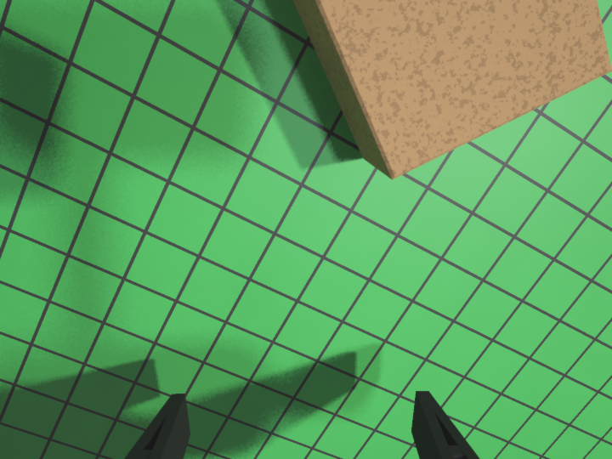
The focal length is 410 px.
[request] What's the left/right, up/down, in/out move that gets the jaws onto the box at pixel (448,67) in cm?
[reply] right 3.5 centimeters, up 10.5 centimeters and back 0.3 centimeters
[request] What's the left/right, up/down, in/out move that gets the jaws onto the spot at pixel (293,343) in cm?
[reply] left 0.3 centimeters, up 0.6 centimeters and forward 2.8 centimeters
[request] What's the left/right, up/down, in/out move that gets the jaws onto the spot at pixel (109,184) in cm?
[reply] left 6.2 centimeters, up 7.0 centimeters and forward 2.7 centimeters
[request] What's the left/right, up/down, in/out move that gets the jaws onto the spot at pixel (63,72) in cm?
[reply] left 7.1 centimeters, up 10.4 centimeters and forward 2.7 centimeters
